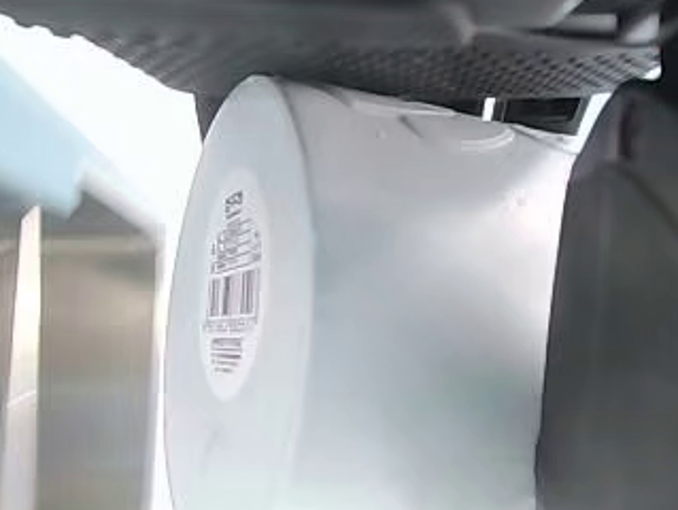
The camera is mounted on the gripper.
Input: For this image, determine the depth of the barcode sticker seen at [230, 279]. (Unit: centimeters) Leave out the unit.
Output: 8.2
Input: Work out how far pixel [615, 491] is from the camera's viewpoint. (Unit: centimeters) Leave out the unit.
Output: 5.8
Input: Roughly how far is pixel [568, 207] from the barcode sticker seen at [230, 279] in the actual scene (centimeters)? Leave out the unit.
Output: 4.2
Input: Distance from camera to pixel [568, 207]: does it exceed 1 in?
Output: Yep.
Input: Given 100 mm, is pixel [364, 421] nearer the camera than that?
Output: Yep.
